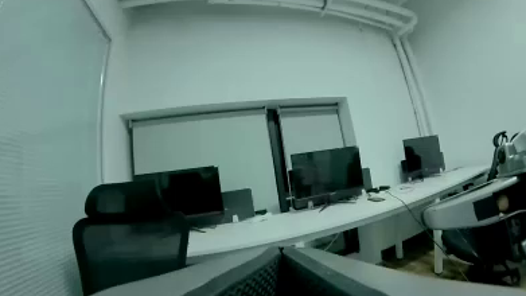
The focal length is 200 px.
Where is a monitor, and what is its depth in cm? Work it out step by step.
Position in the image: (327, 172)
Endpoints: (323, 151), (329, 197)
Size in the image = sqrt((329 - 323)^2 + (197 - 151)^2) = 46 px
Physical size ≈ 40.5 cm
Distance from the camera = focal length * physical size / size in the image = 200 * 40.5 / 46 = 176.1 cm
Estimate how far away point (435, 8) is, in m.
2.101
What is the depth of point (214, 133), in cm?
196.8
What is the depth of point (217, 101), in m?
1.871
